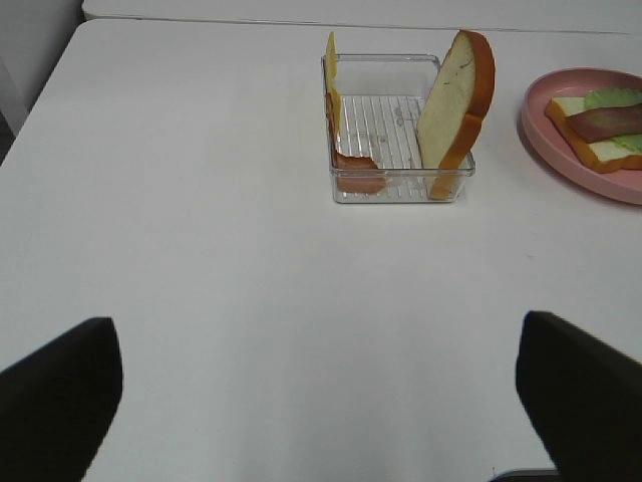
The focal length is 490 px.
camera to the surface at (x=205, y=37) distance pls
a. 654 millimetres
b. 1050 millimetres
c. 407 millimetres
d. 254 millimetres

a. 654 millimetres

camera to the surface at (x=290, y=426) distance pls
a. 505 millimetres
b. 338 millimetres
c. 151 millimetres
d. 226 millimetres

b. 338 millimetres

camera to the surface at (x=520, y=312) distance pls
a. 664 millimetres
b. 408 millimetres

b. 408 millimetres

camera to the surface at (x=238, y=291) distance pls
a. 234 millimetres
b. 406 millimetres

b. 406 millimetres

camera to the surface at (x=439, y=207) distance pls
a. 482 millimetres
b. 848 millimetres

a. 482 millimetres

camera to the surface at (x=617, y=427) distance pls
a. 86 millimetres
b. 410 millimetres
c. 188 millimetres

a. 86 millimetres

